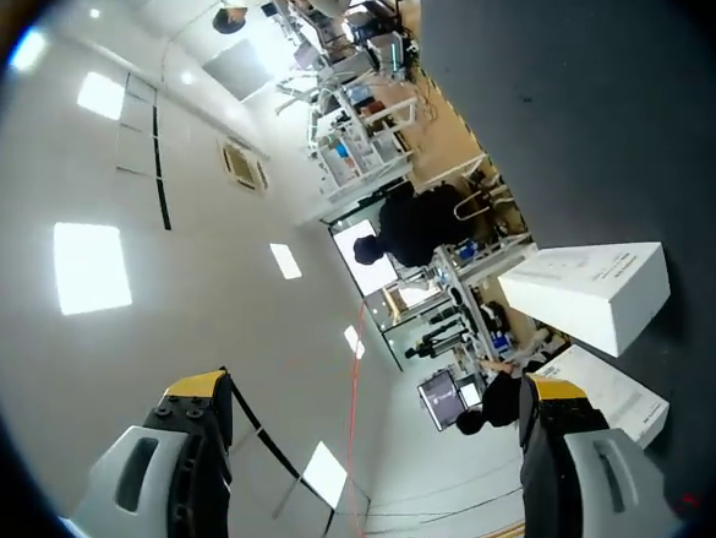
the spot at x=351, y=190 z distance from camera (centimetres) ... 471.3
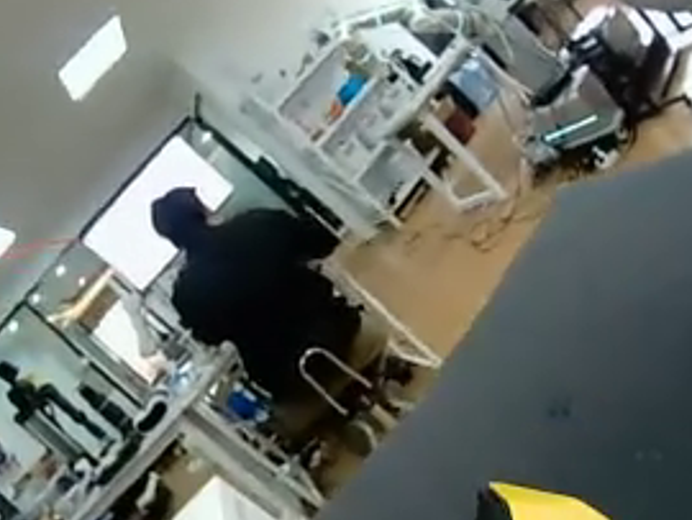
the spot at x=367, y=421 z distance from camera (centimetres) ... 184.7
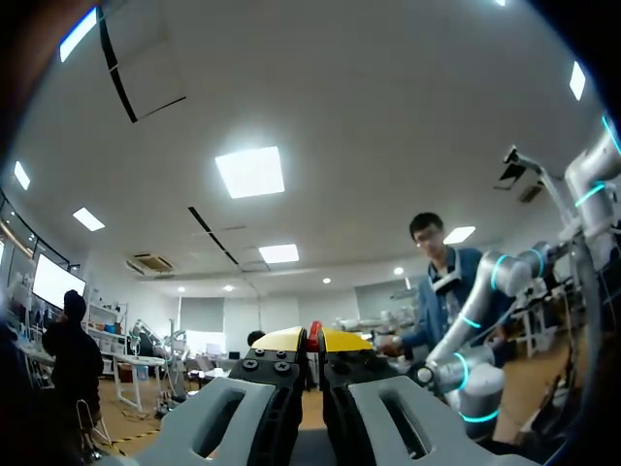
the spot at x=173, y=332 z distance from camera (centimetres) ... 219.5
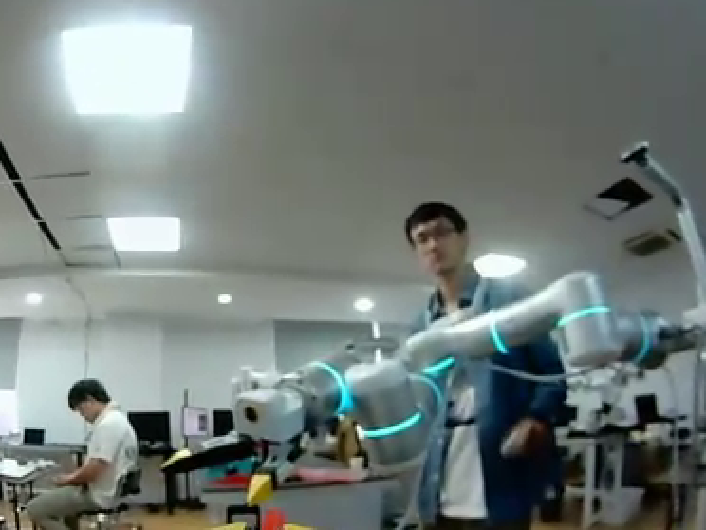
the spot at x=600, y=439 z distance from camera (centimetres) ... 260.5
